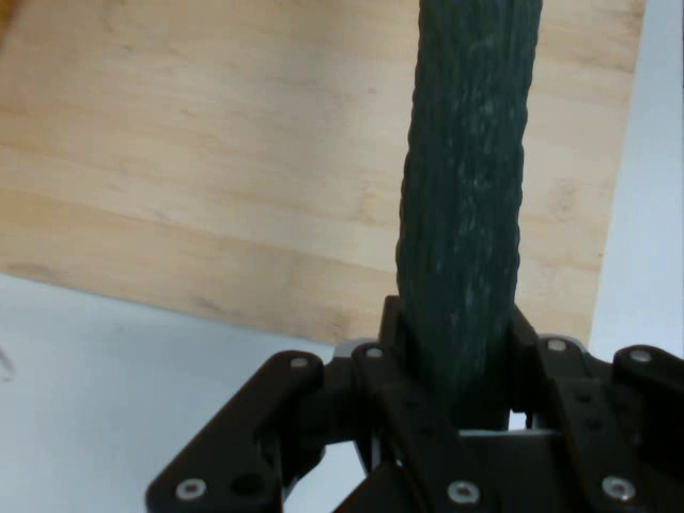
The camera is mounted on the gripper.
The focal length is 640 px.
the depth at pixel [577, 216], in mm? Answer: 361mm
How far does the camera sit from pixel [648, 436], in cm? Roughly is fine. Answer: 15cm
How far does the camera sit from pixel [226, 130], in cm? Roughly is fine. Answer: 36cm
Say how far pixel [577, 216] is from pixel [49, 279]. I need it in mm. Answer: 291mm
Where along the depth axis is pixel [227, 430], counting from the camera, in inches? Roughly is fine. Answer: 5in
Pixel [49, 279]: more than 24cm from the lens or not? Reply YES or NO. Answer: YES
